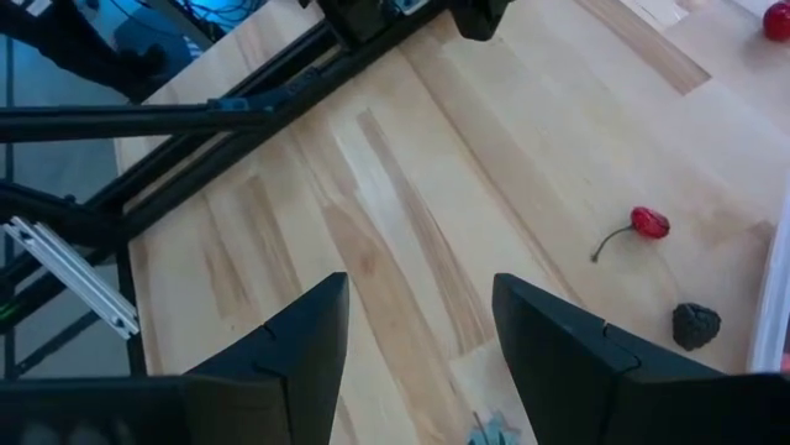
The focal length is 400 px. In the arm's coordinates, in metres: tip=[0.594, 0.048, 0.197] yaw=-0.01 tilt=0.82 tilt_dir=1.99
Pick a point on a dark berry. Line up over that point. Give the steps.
Dark berry: at (695, 324)
Going straight down, the gripper lands at: (525, 343)
Gap right in the picture ≈ 0.097 m
Gap up in the picture ≈ 0.006 m
Picture right, in the arm's axes = (cos(yaw), sin(yaw)) = (cos(-0.01), sin(-0.01)) = (1.000, -0.010)
Picture up, in the arm's axes = (-sin(yaw), cos(yaw)) = (0.010, 1.000)
Move = gap right × picture right + gap up × picture up = 0.097 × (1.000, -0.010) + 0.006 × (0.010, 1.000) = (0.097, 0.005) m
Target = tip + move = (0.594, 0.048) + (0.097, 0.005) = (0.691, 0.053) m
Distance to move = √(0.097² + 0.005²) = 0.097 m
Lined up already (within 0.02 m)? 0.097 ≥ 0.02, so no
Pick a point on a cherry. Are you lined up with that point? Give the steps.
Cherry: at (648, 223)
Going straight down, the gripper lands at: (525, 343)
Gap right in the picture ≈ 0.085 m
Gap up in the picture ≈ 0.068 m
Picture right, in the arm's axes = (cos(yaw), sin(yaw)) = (cos(-0.01), sin(-0.01)) = (1.000, -0.010)
Picture up, in the arm's axes = (-sin(yaw), cos(yaw)) = (0.010, 1.000)
Move = gap right × picture right + gap up × picture up = 0.085 × (1.000, -0.010) + 0.068 × (0.010, 1.000) = (0.086, 0.067) m
Target = tip + move = (0.594, 0.048) + (0.086, 0.067) = (0.680, 0.115) m
Distance to move = √(0.086² + 0.067²) = 0.109 m
Lined up (within 0.02 m)? 0.109 ≥ 0.02, so no
